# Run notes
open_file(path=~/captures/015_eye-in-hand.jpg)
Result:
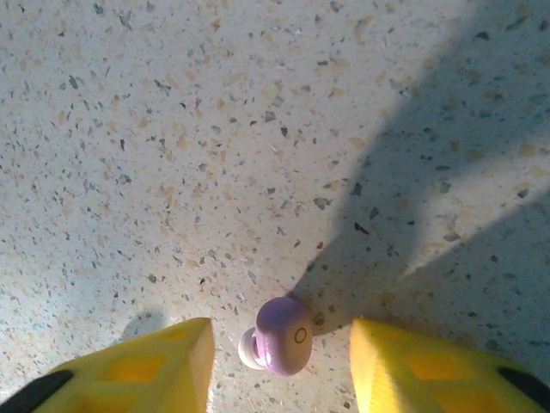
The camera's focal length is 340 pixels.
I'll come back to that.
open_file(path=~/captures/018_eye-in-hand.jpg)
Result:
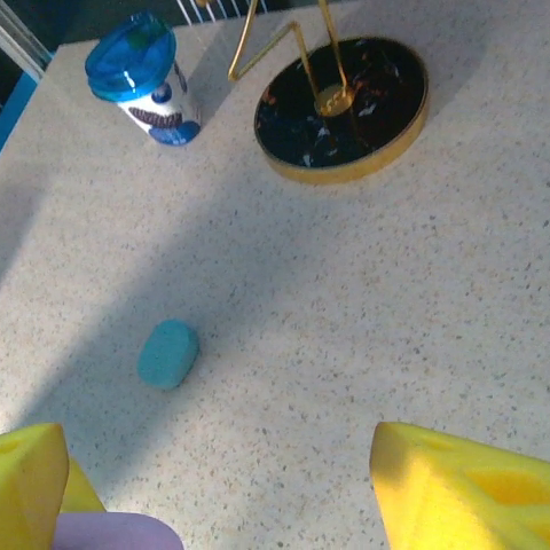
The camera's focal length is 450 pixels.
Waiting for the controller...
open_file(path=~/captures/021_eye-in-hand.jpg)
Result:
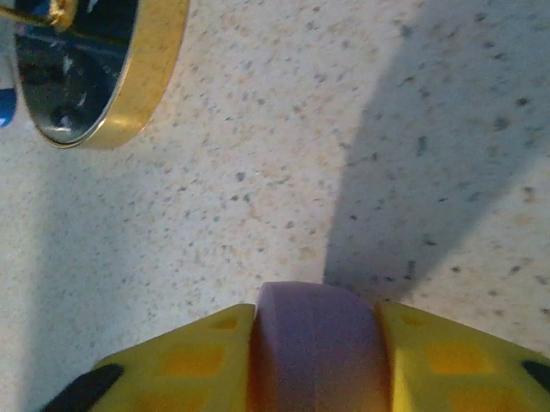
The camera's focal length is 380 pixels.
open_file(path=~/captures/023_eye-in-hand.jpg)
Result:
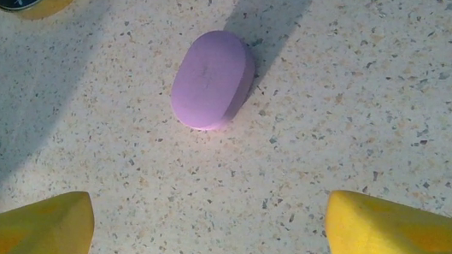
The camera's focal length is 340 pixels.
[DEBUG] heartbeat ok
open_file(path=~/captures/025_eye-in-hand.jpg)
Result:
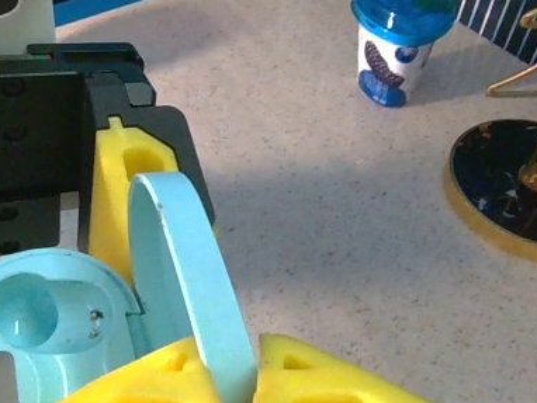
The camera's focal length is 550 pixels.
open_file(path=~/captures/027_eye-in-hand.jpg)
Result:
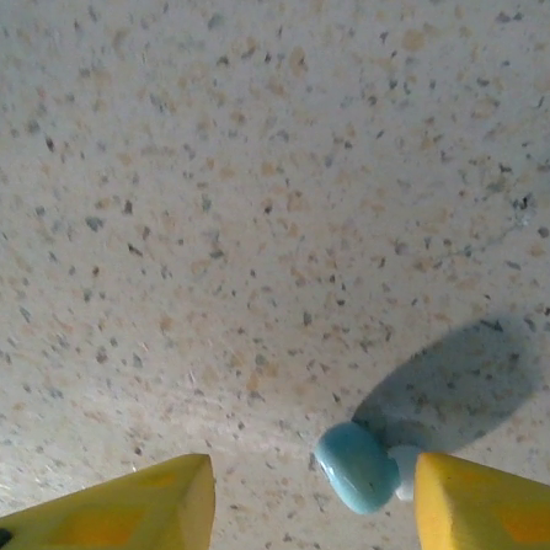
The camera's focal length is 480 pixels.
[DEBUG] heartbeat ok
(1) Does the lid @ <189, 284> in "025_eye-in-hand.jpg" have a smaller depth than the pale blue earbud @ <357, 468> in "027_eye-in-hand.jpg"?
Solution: Yes.
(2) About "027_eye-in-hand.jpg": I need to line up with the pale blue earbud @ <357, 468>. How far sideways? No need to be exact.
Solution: 1 centimetre right.
